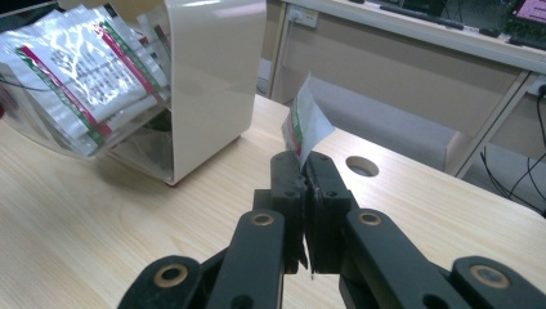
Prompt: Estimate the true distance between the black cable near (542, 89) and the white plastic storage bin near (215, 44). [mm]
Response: 1525 mm

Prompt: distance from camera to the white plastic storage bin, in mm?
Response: 252 mm

